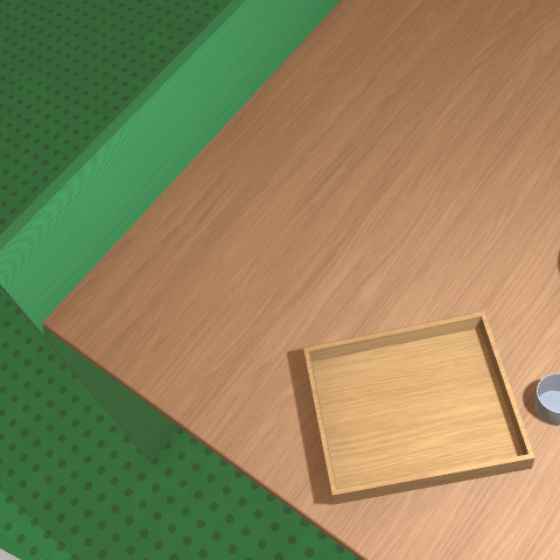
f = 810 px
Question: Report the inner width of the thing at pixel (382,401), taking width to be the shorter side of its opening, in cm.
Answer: 19

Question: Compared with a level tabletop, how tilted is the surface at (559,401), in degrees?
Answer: 0

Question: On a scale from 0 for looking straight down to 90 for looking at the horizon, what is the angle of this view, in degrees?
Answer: 33

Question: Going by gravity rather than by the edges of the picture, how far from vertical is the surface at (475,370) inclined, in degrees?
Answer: 90

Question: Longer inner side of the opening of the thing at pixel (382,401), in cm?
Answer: 23

